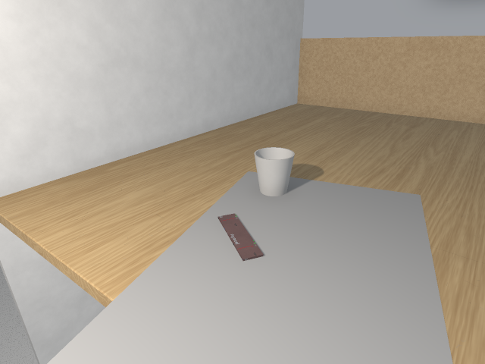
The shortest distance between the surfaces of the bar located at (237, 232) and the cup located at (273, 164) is 11 centimeters.
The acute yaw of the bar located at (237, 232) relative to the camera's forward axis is 19 degrees.
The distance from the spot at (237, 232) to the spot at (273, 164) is 18 centimeters.
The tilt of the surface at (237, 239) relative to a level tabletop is 1 degree.
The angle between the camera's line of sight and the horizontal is 24 degrees.
